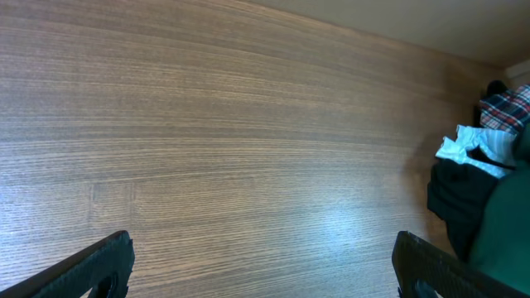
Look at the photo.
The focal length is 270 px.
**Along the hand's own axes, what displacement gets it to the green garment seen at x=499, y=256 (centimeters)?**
33.1 right, 22.7 down and 20.0 forward

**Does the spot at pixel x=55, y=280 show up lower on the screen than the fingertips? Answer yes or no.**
yes

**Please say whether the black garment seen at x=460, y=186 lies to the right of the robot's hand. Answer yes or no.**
yes

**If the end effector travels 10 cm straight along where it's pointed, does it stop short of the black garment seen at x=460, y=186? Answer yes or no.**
yes

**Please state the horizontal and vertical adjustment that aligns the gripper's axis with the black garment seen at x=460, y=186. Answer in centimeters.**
30.9 right and 16.5 down

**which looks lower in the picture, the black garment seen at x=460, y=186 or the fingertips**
the fingertips

